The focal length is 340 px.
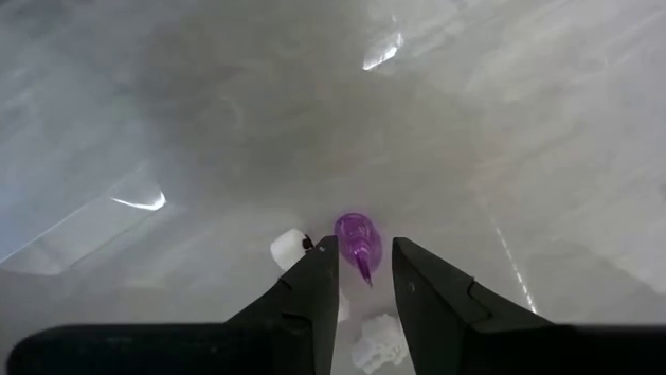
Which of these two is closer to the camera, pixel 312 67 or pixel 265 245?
pixel 312 67

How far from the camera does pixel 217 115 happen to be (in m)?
0.106

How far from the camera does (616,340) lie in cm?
3.5

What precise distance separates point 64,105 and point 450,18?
11.6cm

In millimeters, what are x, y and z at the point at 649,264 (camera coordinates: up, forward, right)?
(-32, 138, 130)

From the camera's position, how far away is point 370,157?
0.371ft

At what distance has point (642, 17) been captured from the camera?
0.333 ft

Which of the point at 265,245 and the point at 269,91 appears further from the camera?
the point at 265,245

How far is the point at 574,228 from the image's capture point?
5.07 inches

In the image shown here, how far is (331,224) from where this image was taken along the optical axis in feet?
0.399

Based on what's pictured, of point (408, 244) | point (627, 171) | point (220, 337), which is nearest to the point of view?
point (220, 337)

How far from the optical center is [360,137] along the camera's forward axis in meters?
0.110

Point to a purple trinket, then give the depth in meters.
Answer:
[357,236], 0.121 meters

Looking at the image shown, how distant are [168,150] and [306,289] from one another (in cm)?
6.9

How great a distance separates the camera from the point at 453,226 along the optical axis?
0.125 meters

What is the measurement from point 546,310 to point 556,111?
0.283 ft

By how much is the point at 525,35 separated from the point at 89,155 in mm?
139

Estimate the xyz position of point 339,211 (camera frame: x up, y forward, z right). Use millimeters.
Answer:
(-8, 120, 2)
